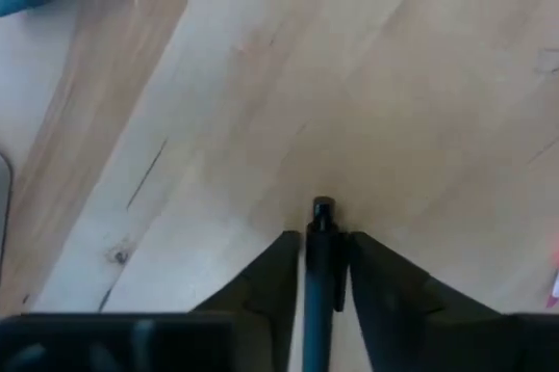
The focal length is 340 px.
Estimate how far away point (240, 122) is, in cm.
10.2
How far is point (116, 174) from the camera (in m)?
0.109
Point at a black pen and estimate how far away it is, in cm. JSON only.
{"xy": [320, 259], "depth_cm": 10.7}
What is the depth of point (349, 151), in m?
0.105
